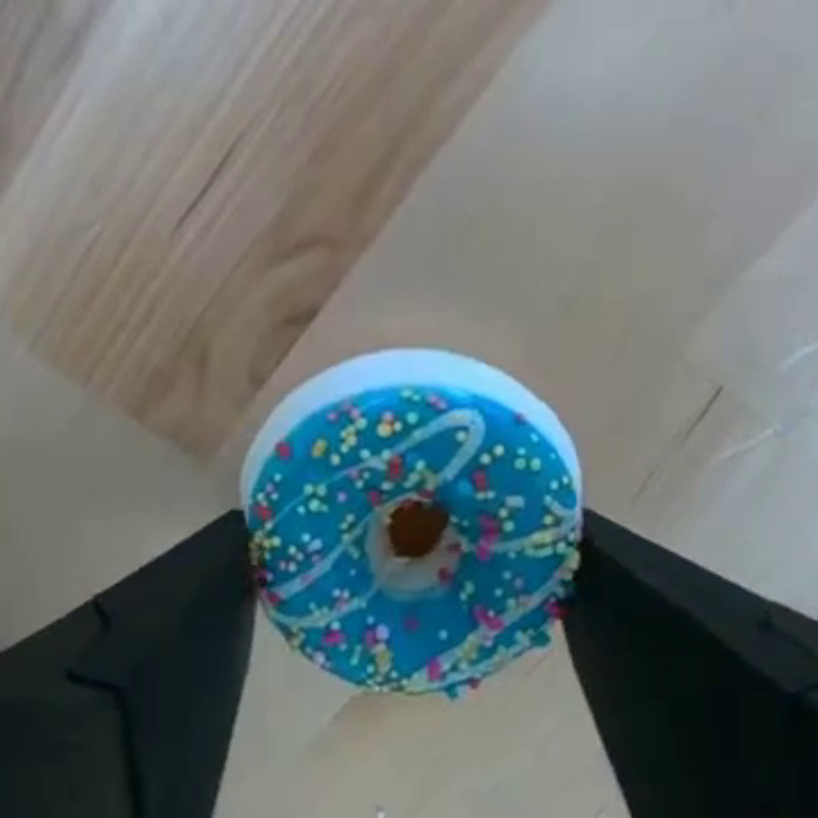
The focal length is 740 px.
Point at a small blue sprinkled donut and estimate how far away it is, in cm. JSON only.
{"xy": [413, 431], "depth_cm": 8.9}
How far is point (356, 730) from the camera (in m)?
0.133
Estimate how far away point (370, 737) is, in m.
0.133
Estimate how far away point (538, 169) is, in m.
0.097
